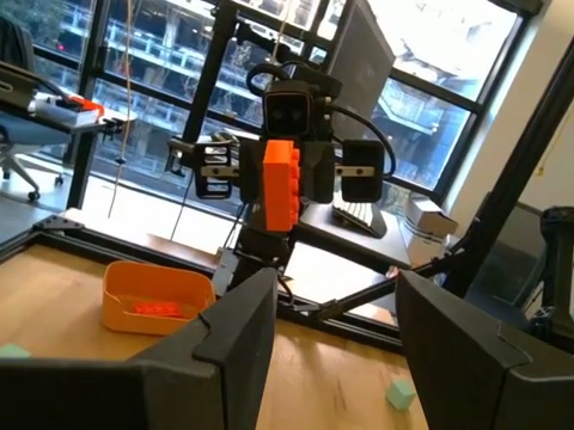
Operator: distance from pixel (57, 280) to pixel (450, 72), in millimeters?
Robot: 3562 millimeters
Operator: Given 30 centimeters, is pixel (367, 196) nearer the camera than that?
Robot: No
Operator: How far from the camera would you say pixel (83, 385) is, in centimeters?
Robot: 3.6 centimeters
